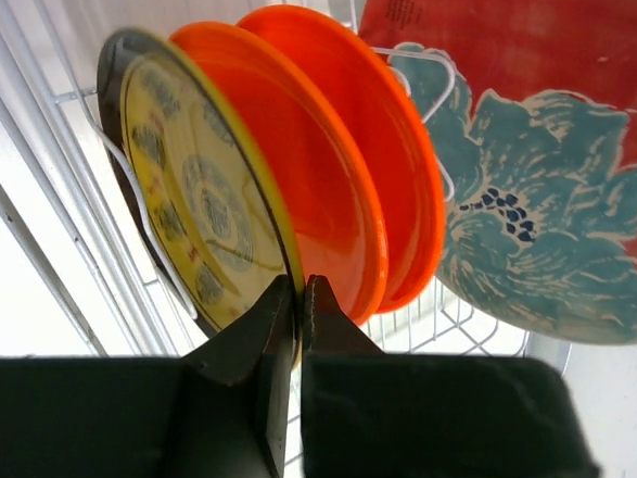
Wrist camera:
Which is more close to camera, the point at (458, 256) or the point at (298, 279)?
the point at (298, 279)
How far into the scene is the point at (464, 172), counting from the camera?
0.247 m
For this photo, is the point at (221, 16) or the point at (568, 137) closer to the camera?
the point at (568, 137)
